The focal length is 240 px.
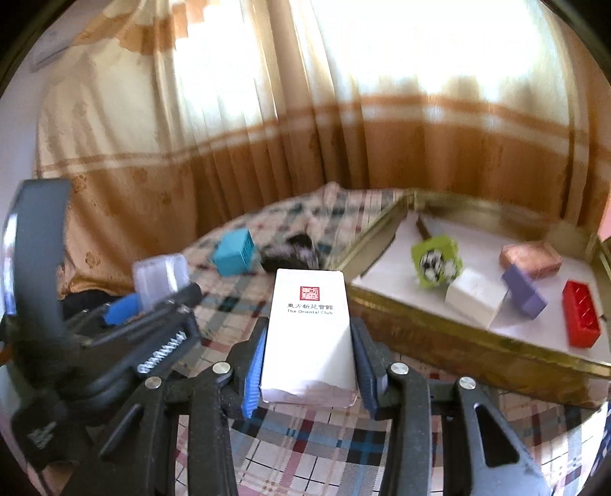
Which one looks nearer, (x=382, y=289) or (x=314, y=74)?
(x=382, y=289)

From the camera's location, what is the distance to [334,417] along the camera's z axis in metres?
0.132

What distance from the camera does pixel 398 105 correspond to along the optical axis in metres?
0.444

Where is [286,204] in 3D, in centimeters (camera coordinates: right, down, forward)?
(-4.1, -10.9, 42.6)

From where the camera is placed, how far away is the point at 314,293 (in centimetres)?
12.4

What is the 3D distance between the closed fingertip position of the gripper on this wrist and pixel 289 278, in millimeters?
30

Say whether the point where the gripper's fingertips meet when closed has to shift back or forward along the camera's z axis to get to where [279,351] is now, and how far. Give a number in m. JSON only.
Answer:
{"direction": "back", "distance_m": 0.031}

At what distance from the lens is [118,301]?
0.143m

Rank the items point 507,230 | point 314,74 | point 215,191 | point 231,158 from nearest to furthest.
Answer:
point 507,230
point 314,74
point 231,158
point 215,191

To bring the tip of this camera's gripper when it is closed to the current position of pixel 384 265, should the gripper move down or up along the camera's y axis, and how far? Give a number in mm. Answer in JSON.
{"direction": "up", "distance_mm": 34}

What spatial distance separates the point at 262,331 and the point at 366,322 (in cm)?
8.9

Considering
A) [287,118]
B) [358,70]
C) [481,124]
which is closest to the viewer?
[481,124]

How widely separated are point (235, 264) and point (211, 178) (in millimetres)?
1018

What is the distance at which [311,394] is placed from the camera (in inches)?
3.35

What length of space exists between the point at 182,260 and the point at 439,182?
53.2 cm

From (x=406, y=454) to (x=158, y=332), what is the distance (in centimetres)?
10.7

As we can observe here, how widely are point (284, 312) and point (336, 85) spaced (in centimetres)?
61.8

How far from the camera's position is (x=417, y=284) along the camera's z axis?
0.674ft

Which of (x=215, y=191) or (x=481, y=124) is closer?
(x=481, y=124)

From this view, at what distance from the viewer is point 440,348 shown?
12.6cm

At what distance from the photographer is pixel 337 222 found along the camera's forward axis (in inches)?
13.78

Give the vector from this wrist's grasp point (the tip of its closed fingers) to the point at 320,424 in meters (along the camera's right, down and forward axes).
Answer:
(0.007, 0.071, 0.001)

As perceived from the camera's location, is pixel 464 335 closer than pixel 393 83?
Yes

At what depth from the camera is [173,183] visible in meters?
1.027

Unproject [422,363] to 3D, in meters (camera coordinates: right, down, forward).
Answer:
(0.085, 0.074, 0.148)

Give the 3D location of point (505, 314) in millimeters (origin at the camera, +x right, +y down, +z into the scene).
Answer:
(165, 43, 141)

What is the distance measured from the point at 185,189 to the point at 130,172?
1.137ft
